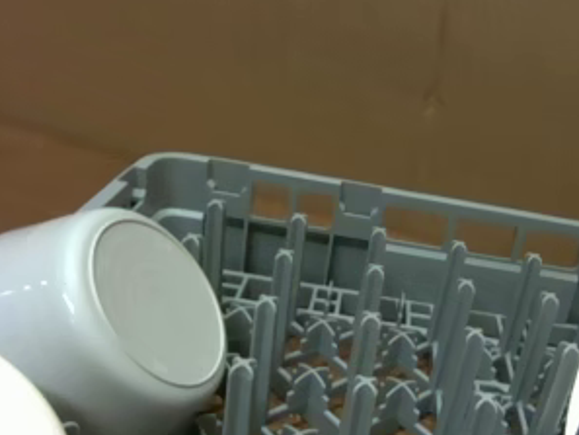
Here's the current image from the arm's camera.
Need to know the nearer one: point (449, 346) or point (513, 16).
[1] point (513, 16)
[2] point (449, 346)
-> [2] point (449, 346)
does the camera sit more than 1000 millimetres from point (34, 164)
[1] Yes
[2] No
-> [2] No
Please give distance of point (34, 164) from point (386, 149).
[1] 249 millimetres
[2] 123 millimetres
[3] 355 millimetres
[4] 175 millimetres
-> [3] 355 millimetres
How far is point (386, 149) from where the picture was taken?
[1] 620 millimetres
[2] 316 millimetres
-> [1] 620 millimetres
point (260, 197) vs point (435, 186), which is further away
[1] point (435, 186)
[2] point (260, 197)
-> [1] point (435, 186)
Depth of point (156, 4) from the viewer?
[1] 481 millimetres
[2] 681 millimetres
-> [2] 681 millimetres
